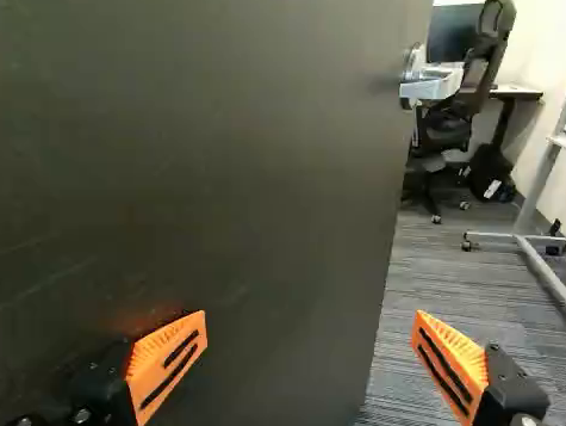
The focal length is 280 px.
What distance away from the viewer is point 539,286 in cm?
134.3

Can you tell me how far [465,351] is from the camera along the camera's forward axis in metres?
0.125

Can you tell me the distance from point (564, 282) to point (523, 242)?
0.275 metres

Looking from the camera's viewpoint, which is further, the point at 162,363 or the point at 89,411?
the point at 162,363

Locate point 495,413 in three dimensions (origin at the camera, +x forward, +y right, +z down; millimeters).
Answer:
(94, 82, 77)

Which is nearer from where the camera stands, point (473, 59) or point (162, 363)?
point (162, 363)

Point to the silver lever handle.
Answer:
(431,80)

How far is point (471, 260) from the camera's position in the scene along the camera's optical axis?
157.6 centimetres

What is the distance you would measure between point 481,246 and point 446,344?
1.956m

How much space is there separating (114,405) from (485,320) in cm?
153.1

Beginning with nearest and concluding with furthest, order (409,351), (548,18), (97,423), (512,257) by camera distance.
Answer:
1. (97,423)
2. (409,351)
3. (512,257)
4. (548,18)

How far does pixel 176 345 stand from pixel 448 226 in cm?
216.5

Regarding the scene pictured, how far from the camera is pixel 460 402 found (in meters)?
0.113

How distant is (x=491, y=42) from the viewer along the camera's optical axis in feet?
5.206

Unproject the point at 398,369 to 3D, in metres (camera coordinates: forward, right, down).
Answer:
(1.016, 0.455, 0.611)

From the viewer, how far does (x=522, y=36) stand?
7.567ft

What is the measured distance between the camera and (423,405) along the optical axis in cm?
88.6

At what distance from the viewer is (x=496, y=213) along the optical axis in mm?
2060

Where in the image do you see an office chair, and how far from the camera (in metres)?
[468,105], 1.755 metres
